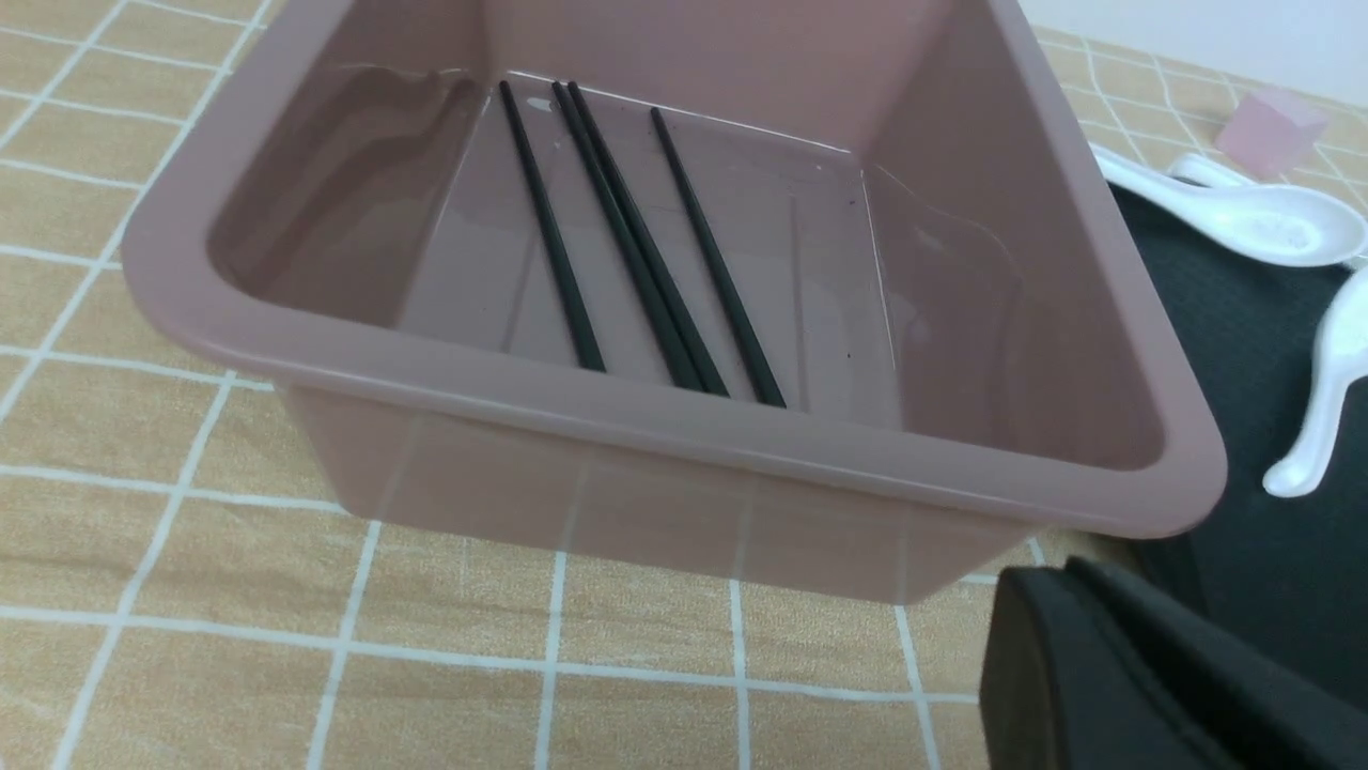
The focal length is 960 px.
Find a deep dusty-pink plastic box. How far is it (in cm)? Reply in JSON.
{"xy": [685, 449], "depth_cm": 18.3}
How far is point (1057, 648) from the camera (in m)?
0.095
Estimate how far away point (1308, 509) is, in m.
0.349
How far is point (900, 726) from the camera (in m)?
0.253
